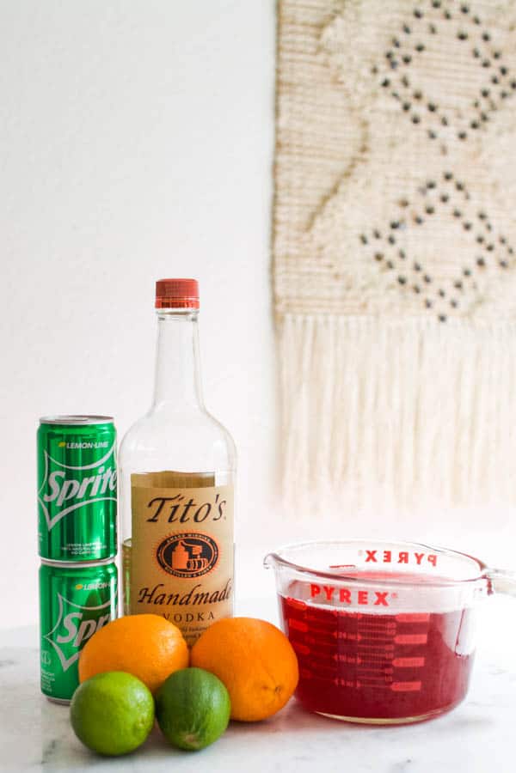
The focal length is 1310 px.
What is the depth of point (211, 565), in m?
0.99
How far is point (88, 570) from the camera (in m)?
0.97
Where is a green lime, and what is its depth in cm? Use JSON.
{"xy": [112, 713], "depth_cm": 86.9}
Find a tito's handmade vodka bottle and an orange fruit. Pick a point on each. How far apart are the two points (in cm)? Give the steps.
Tito's handmade vodka bottle: at (176, 483), depth ≈ 100.7 cm
Orange fruit: at (136, 649), depth ≈ 91.9 cm
Offset across the image ≈ 11.3 cm
Depth offset = 100.7 - 91.9 = 8.8 cm
Straight-line distance = √(offset across the image² + depth offset²) = √(11.3² + 8.8²) = 14.3 cm
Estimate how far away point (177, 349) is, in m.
1.02
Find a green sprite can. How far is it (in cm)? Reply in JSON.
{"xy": [70, 619], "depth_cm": 97.1}
